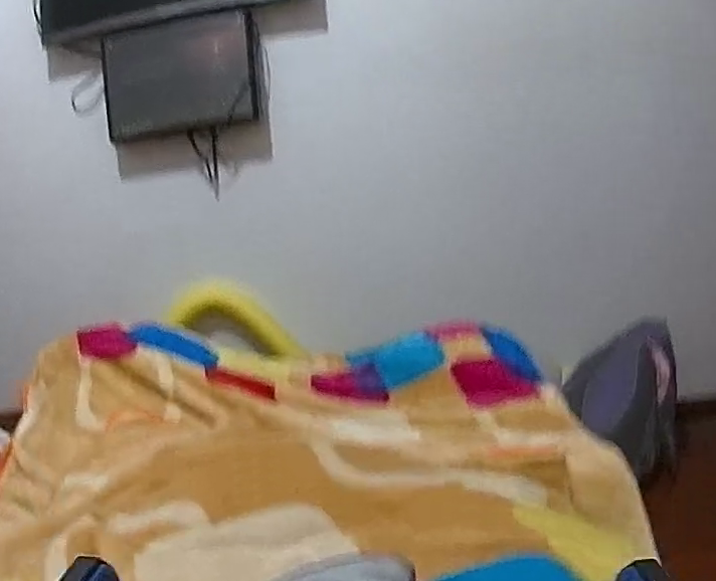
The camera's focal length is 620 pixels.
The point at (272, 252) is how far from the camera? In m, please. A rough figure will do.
1.61 m
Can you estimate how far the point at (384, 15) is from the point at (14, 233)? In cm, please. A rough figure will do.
116 cm
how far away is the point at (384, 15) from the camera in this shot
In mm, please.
1477 mm
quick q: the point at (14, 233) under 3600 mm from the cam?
yes
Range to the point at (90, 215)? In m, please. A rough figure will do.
1.58 m
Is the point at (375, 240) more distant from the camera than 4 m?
no
